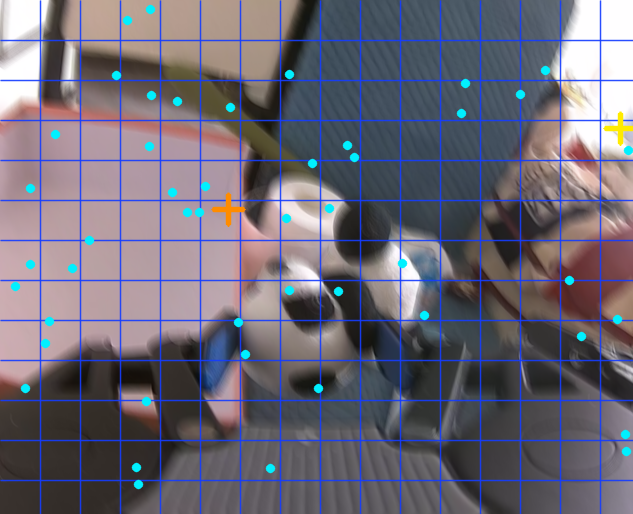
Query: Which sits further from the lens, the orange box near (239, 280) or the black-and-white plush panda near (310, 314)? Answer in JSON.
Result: {"estimate": "orange box"}
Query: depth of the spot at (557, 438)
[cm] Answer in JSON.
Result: {"estimate_cm": 5.3}
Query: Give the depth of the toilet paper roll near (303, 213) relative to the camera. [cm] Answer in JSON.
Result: {"estimate_cm": 38.9}
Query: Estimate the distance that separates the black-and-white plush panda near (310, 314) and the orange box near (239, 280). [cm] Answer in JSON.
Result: {"estimate_cm": 15.7}
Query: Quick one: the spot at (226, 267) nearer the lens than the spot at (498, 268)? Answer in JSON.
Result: {"estimate": true}
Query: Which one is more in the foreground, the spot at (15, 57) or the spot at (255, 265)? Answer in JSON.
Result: {"estimate": "spot at (255, 265)"}
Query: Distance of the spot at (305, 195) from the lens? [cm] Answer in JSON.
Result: {"estimate_cm": 42.0}
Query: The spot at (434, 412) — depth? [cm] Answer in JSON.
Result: {"estimate_cm": 7.0}
